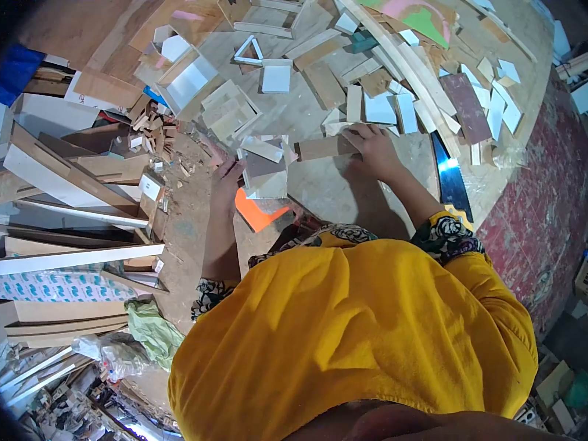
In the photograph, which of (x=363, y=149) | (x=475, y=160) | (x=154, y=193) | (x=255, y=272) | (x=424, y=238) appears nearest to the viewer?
(x=255, y=272)

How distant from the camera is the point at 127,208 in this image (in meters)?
1.291

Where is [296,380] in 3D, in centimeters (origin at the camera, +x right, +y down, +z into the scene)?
(0.0, 13.4, 15.6)

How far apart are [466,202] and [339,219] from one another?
36.4cm

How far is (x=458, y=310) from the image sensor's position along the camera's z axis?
177 millimetres

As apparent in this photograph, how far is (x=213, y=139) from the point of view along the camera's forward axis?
527 mm

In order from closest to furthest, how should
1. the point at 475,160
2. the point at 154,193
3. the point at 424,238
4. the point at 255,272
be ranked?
the point at 255,272 < the point at 424,238 < the point at 475,160 < the point at 154,193

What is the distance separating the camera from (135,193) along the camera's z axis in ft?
4.144

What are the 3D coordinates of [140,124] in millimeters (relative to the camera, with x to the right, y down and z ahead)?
(-907, -566, 1011)

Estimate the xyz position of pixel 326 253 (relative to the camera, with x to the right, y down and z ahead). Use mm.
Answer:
(43, 44, 297)

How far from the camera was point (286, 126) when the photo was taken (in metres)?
0.494

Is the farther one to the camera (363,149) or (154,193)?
(154,193)

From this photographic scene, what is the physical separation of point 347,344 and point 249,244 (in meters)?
1.213

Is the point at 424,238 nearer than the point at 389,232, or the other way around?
the point at 424,238

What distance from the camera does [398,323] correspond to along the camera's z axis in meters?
0.167

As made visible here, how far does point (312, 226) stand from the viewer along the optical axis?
62.6 cm

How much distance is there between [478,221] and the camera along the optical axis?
51.3 cm

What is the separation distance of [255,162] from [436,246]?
40.3 cm

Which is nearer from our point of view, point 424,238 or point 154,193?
point 424,238

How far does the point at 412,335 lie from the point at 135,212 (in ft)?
5.595

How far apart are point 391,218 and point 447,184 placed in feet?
0.605

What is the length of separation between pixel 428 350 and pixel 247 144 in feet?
1.511

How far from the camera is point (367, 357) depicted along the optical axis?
15.7 centimetres
